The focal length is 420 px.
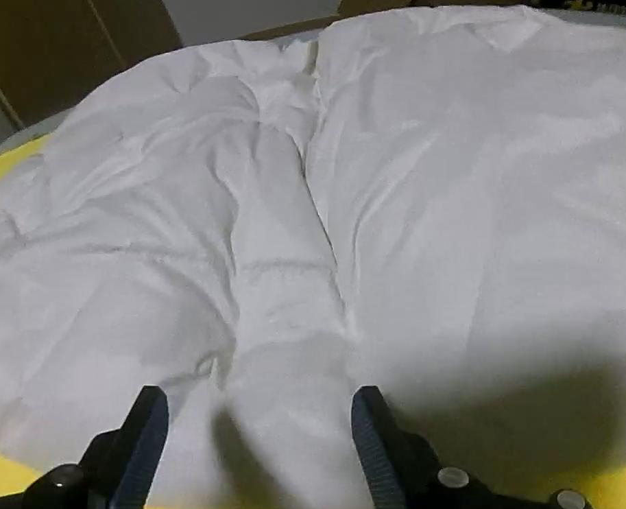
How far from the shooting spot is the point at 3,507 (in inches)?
2.23

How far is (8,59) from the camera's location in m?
0.779

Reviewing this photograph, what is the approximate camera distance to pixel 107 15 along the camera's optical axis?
1222 millimetres

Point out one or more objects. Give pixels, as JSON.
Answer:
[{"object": "white garment", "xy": [400, 193]}]

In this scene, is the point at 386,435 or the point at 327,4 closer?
the point at 386,435

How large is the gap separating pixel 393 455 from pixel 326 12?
1898mm

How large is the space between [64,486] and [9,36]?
46.45 inches

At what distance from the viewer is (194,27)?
5.692ft

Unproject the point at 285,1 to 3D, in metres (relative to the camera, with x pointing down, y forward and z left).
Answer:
(-1.102, 1.612, 0.087)

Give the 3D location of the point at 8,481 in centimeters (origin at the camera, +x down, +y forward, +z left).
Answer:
(16.3, 21.7, 21.8)

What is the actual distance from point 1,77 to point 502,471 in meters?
1.147

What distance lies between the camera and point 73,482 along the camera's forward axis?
6.4 centimetres

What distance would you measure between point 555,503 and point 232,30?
203.6 centimetres

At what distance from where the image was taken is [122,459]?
0.256ft

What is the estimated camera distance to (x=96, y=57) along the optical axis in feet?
3.788

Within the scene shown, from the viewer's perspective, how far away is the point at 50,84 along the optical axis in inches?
37.05

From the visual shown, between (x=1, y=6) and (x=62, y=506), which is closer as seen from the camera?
(x=62, y=506)

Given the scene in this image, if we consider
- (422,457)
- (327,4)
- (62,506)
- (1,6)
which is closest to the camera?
(62,506)
